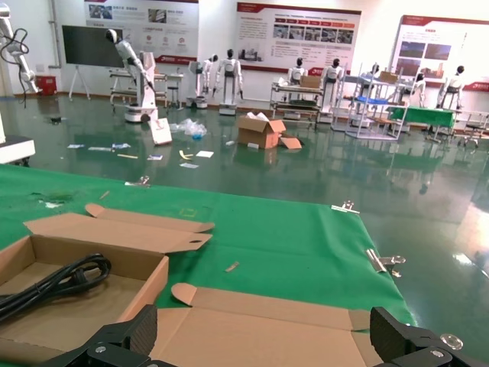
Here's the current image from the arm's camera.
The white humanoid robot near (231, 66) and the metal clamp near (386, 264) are 653.1 centimeters apart.
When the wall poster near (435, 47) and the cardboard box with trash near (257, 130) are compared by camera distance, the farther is the wall poster.
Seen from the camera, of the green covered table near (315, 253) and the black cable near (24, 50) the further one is the black cable.
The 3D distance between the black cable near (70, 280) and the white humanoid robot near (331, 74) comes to 681.5 centimeters.
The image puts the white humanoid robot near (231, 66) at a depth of 649.2 centimeters.
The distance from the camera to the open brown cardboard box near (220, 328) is 40.8 centimeters.
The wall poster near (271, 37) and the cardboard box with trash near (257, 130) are 331.1 centimeters apart.
